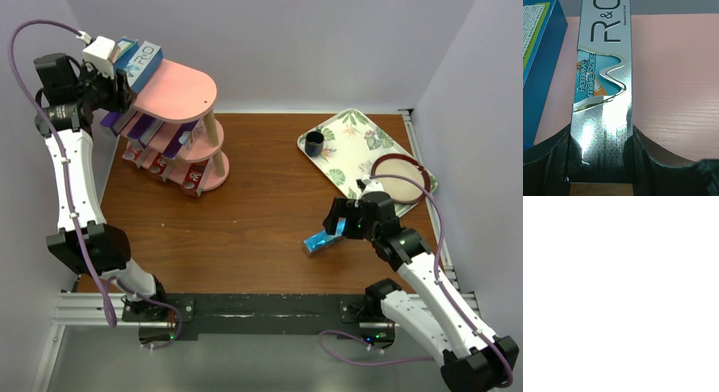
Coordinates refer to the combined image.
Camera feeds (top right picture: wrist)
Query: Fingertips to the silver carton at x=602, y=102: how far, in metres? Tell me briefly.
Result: The gap between the jaw tips and the silver carton at x=602, y=102 is about 0.038 metres.
